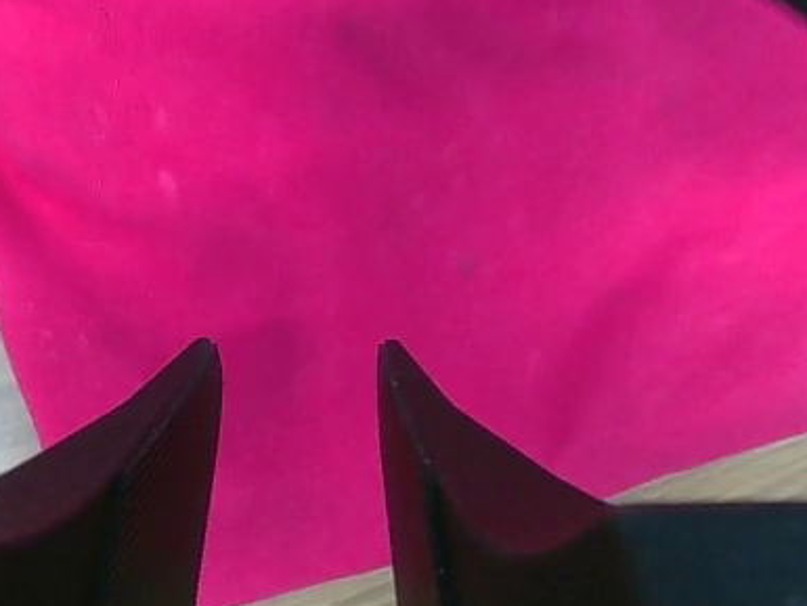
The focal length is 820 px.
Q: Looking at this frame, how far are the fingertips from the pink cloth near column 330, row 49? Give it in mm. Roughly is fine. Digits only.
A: 75
